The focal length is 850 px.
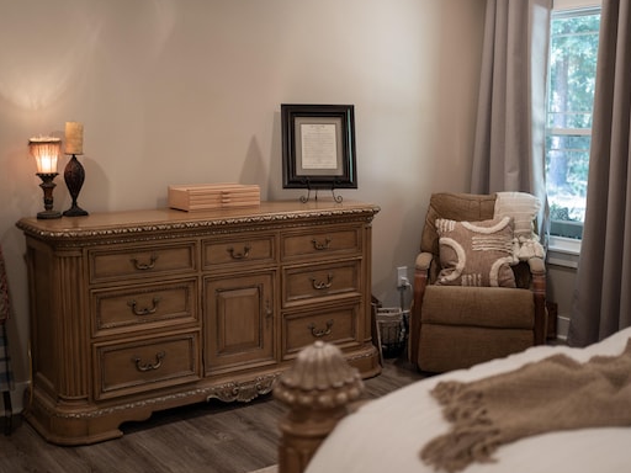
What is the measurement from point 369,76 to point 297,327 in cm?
159

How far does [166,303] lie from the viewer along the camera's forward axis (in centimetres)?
376

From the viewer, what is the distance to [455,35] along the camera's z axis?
5259 millimetres

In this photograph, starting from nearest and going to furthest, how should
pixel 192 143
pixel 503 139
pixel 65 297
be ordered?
pixel 65 297
pixel 192 143
pixel 503 139

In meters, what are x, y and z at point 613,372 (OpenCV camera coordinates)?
(0.68, 0.31, 1.93)

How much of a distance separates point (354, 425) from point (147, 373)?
211 centimetres

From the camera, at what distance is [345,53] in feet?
15.7

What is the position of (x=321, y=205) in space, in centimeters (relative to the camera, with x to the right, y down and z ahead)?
(3, -16, 437)

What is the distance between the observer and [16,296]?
3.88 m

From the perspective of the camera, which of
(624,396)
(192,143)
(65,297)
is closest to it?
(624,396)

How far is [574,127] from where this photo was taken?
5.07 m

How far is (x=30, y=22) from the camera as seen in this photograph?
3.78 meters

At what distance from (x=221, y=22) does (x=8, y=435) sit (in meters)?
2.20

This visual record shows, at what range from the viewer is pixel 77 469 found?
3.33m

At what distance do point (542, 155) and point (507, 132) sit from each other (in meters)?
0.26

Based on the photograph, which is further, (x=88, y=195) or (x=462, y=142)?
(x=462, y=142)

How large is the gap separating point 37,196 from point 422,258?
1.96m

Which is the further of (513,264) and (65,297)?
(513,264)

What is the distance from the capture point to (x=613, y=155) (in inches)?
177

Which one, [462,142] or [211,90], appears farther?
[462,142]

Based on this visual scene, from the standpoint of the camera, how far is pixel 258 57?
14.6 feet

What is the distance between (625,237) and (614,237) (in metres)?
0.06

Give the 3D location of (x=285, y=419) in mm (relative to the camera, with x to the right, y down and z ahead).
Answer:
(-67, 409, 1909)
